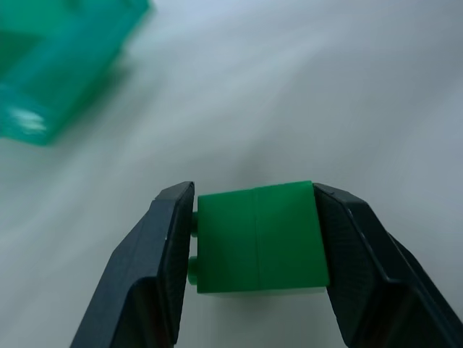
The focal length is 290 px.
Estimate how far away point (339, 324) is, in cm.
7.3
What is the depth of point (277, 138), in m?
0.149
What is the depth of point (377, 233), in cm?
6.5
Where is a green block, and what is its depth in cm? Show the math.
Pixel: (259, 246)
Edge pixels: (197, 241), (321, 234)
Span in the image = √((321 − 197)² + (241 − 234)²) = 124 px
Physical span ≈ 3.7 cm
Depth = focal length × physical span ÷ span in the image = 290 × 3.7 ÷ 124 = 8.7 cm
